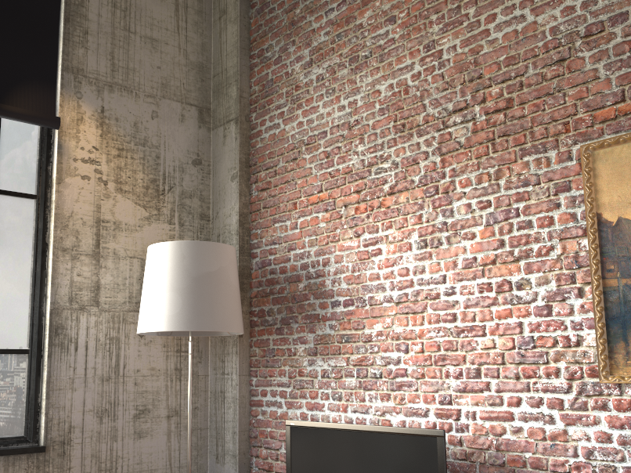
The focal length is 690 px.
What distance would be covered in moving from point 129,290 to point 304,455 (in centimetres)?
178

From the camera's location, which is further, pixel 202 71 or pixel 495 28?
pixel 202 71

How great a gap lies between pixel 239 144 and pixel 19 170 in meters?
1.59

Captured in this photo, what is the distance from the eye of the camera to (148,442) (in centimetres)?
479

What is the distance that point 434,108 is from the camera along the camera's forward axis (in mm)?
3992

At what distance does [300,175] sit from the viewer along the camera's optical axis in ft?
15.9

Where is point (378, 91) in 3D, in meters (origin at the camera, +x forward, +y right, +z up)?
(4.34, 0.39, 0.90)

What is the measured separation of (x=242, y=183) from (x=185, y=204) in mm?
480

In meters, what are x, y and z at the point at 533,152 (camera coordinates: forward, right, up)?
(3.47, 1.07, 0.41)

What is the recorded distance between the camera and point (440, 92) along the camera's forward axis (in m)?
3.96

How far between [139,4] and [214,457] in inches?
136

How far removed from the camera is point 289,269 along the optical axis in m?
4.81

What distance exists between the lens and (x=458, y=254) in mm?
3754

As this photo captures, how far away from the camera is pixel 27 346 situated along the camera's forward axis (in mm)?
4443

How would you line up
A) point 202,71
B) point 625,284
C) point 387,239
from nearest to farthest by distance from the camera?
point 625,284
point 387,239
point 202,71

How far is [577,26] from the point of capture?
134 inches

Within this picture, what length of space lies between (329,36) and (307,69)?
286 millimetres

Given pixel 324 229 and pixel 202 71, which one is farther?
pixel 202 71

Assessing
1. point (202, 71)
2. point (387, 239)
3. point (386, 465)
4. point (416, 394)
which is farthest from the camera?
point (202, 71)

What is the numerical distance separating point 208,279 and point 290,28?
2022mm

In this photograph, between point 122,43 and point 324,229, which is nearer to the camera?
point 324,229

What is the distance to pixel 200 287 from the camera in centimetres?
425

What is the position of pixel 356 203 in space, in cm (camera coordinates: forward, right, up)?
(437, 26, 21)
